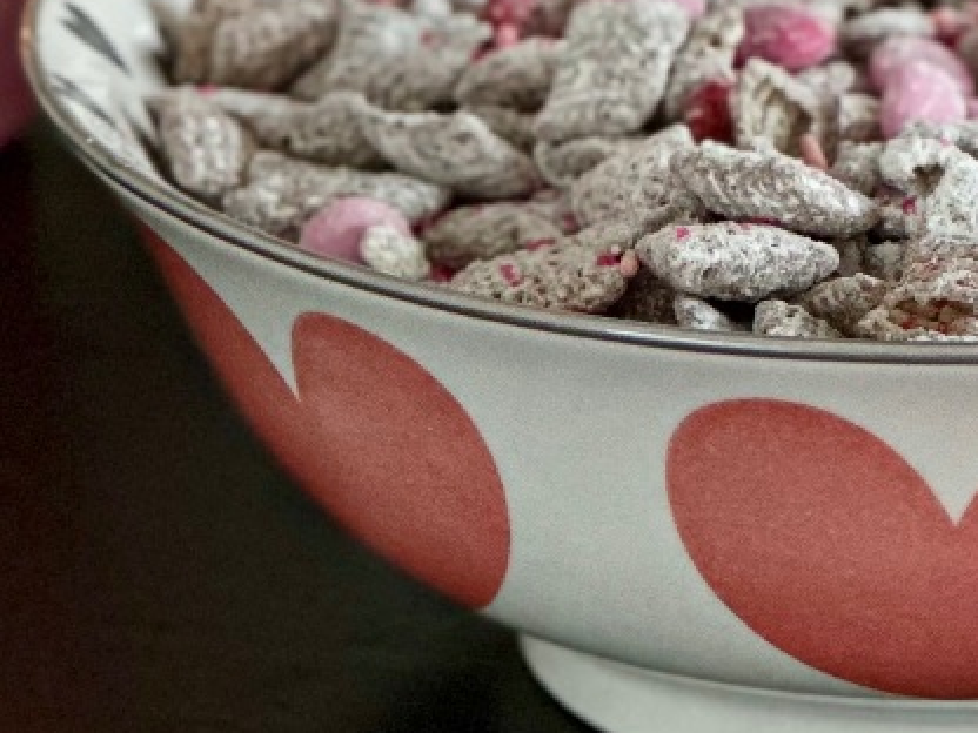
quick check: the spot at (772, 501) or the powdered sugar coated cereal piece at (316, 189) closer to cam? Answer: the spot at (772, 501)
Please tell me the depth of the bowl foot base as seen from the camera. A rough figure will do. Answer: roughly 37 centimeters
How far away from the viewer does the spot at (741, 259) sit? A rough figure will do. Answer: roughly 35 centimeters
